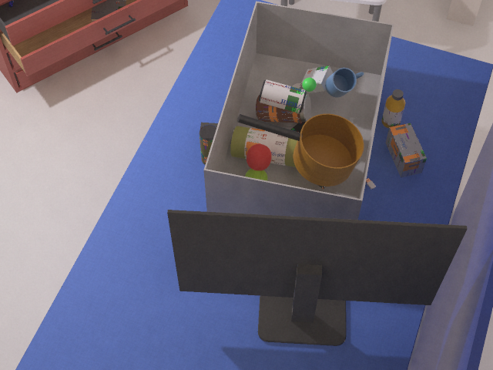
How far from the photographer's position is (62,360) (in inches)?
77.57

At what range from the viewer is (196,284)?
193.0 centimetres

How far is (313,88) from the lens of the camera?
2.276 m

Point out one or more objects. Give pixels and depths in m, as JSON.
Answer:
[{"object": "mug", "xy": [341, 82], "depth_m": 2.312}]

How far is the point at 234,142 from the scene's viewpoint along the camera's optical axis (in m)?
2.223

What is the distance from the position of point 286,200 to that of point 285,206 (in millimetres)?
27

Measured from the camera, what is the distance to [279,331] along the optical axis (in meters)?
2.001

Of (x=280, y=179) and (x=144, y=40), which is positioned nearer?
(x=280, y=179)

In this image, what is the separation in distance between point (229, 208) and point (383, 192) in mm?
439

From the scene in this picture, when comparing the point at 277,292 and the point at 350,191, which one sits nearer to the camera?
the point at 277,292

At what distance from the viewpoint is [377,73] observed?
2.453m

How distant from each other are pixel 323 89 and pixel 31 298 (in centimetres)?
141.5

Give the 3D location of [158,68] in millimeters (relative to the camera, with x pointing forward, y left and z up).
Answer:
(3596, 395, 523)

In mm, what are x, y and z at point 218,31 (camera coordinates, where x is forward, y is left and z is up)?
(2555, 89, 489)

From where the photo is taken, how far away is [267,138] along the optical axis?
220.8cm

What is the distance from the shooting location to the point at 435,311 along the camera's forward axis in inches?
100.50

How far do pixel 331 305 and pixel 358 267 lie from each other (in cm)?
27.1

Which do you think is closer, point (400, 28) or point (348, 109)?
point (348, 109)
